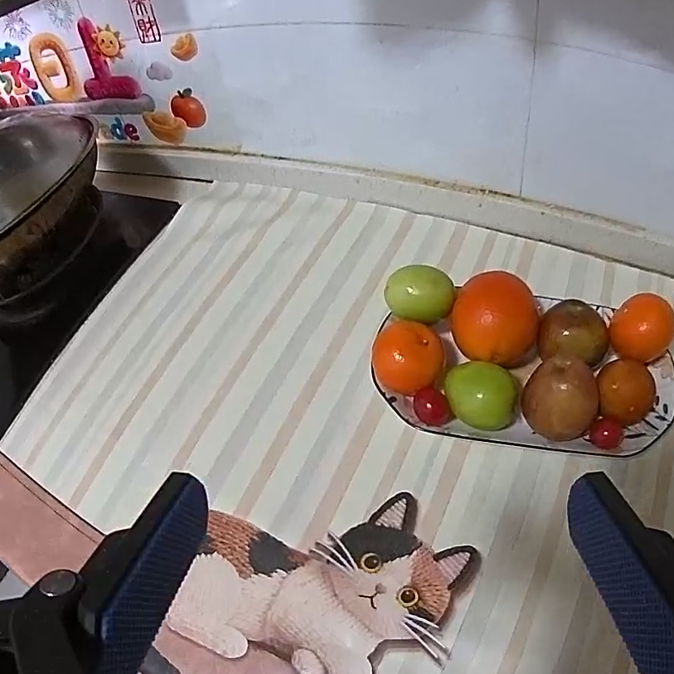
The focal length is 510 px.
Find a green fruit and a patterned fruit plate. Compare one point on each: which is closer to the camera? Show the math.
Green fruit: at (420, 291), depth: about 43.2 cm
Patterned fruit plate: at (651, 429), depth: about 38.6 cm
Compare the depths: 38.6 < 43.2
Answer: patterned fruit plate
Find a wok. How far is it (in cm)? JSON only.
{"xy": [19, 175], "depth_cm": 45.6}
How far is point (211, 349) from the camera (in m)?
0.500
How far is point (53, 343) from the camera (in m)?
0.518
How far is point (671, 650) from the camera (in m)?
0.062
